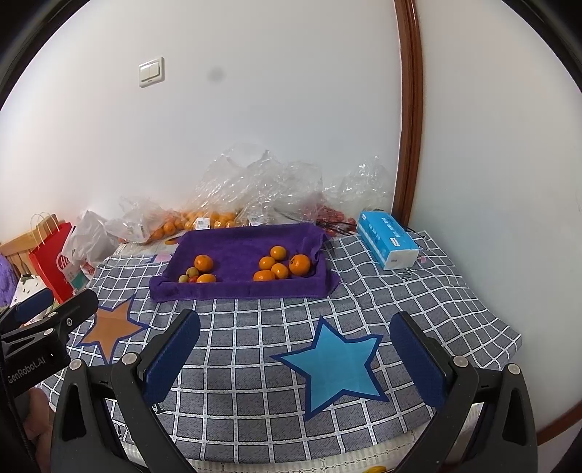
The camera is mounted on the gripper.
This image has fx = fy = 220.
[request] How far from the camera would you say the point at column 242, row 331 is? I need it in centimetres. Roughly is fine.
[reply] 34 centimetres.
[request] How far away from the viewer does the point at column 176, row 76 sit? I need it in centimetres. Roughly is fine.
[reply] 44 centimetres.
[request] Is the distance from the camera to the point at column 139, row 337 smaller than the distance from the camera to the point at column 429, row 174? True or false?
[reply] True.
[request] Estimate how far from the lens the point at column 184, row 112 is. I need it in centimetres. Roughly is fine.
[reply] 51 centimetres.
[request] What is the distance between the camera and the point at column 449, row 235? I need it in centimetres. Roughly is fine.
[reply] 52 centimetres.
